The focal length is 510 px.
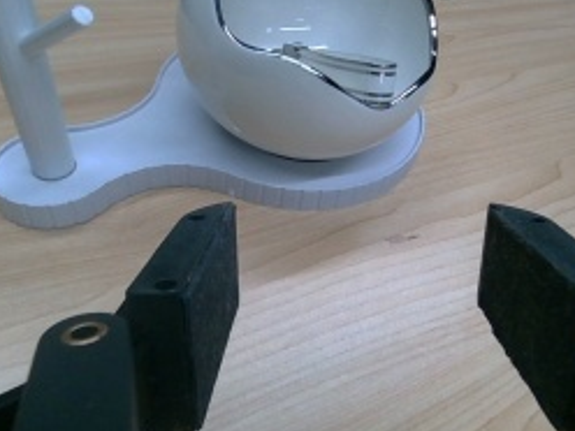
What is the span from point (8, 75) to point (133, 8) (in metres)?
0.213

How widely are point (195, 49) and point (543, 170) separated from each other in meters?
0.234

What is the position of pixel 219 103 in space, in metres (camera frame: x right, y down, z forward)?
(-0.032, -0.052, 0.236)

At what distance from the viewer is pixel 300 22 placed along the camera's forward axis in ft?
0.987

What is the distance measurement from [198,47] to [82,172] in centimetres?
8.6

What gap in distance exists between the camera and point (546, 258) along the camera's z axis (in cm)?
7.7

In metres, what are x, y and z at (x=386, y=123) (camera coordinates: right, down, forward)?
(0.047, -0.044, 0.237)

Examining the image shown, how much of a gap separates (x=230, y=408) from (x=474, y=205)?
0.595 ft

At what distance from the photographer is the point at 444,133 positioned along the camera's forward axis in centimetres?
33.5

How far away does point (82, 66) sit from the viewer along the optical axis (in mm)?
334

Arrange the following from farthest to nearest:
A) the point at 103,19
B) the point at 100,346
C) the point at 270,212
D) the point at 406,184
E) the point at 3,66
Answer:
the point at 103,19
the point at 406,184
the point at 270,212
the point at 3,66
the point at 100,346

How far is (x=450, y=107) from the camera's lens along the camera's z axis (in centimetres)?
35.7

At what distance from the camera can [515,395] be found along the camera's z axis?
0.707 ft

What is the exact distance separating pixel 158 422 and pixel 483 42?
442mm

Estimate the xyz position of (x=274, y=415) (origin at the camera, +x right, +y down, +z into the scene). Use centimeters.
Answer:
(-0.5, 7.9, 19.9)

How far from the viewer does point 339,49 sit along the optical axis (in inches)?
12.12

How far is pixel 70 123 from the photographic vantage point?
0.296 meters

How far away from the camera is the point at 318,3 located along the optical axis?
0.299 m

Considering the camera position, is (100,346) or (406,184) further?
(406,184)

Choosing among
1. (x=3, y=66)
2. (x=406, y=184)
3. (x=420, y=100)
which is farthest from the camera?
(x=406, y=184)

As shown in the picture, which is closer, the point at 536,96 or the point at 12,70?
the point at 12,70

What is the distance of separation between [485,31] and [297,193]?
29.5 centimetres

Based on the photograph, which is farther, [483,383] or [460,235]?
[460,235]
